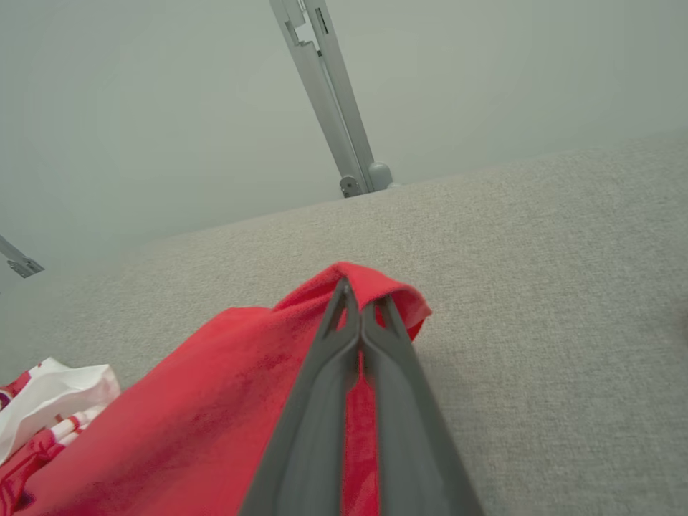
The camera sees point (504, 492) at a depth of 0.150 meters.
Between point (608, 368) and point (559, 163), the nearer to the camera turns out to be point (608, 368).
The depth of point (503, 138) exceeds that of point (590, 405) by 0.427 meters.
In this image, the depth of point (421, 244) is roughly 0.278 meters.
